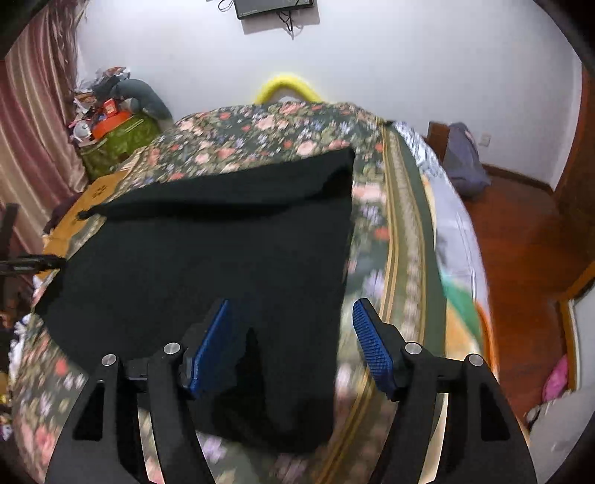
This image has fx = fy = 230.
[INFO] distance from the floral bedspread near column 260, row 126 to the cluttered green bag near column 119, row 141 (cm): 120.9
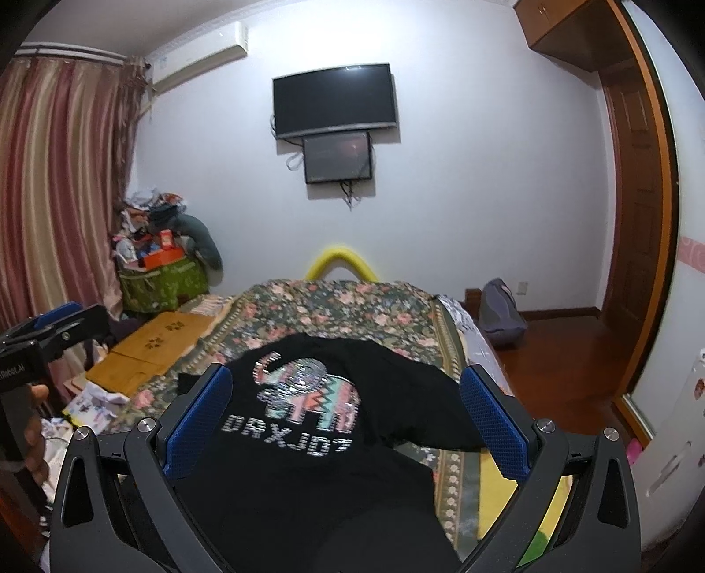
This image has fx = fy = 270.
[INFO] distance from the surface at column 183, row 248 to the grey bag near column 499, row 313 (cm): 204.0
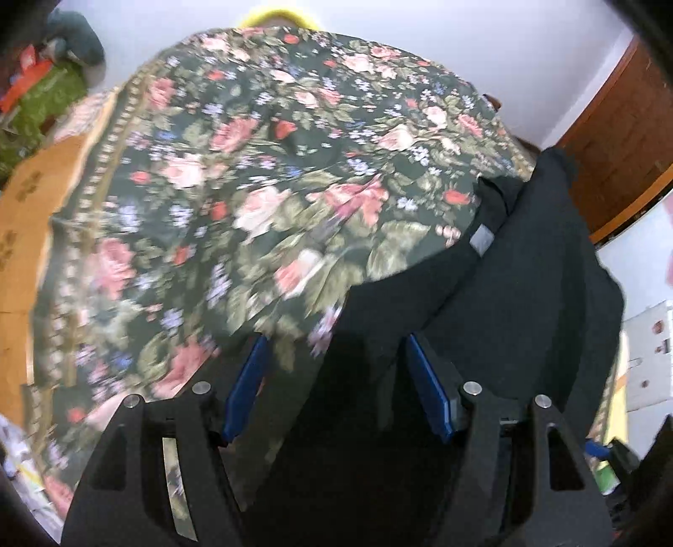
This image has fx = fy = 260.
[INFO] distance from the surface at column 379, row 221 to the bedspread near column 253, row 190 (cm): 10.0
